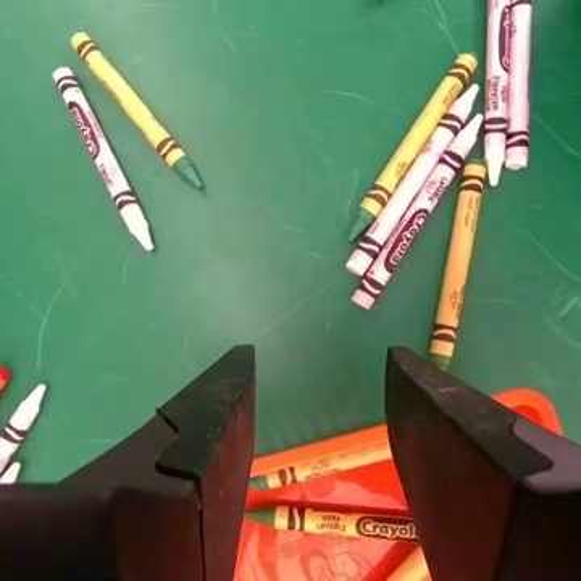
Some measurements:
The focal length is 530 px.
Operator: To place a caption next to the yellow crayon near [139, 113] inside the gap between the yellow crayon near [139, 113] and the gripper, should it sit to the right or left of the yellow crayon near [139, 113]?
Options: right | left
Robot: right
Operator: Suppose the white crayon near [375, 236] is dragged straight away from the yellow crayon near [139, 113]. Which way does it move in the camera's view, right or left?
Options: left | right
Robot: right
